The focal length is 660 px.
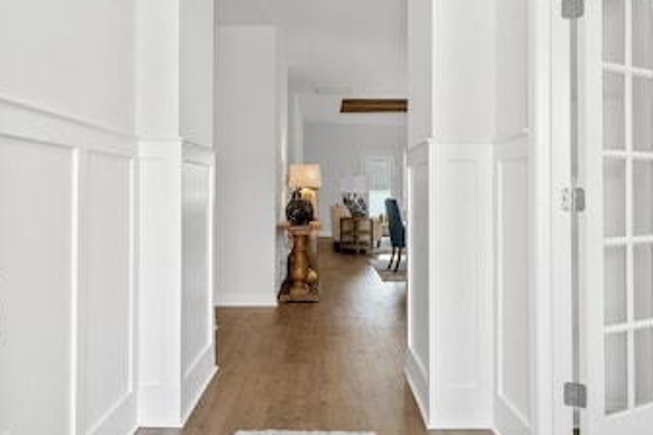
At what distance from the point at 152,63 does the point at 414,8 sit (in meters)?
1.34

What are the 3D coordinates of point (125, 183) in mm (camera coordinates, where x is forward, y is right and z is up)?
(2656, -819, 141)

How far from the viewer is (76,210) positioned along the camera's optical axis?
205cm

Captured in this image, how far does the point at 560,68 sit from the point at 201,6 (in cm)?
187

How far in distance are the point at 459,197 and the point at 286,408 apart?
4.07 feet

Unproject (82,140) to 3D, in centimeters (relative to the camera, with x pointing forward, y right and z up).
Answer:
(211, -79, 25)

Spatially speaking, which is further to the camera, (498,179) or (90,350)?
(498,179)

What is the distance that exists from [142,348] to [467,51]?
1.91 meters

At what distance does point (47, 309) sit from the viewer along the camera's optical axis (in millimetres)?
1861

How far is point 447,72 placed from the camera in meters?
2.86

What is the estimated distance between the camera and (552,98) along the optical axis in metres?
2.27

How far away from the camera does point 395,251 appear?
9549 mm

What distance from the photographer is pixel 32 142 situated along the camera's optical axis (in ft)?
5.72

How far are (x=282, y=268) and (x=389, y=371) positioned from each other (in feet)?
11.9

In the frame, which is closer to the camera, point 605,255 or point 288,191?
point 605,255

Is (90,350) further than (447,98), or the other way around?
(447,98)

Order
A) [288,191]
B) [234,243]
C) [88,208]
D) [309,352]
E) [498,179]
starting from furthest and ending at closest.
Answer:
1. [288,191]
2. [234,243]
3. [309,352]
4. [498,179]
5. [88,208]

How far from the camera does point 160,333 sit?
113 inches

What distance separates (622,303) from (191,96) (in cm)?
209

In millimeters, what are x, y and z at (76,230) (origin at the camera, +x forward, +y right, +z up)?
(2046, -781, -37)

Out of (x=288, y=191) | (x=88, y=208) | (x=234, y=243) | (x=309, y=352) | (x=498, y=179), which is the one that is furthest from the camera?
(x=288, y=191)

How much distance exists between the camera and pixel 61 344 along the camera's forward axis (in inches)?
77.4

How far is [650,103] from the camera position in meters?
2.50
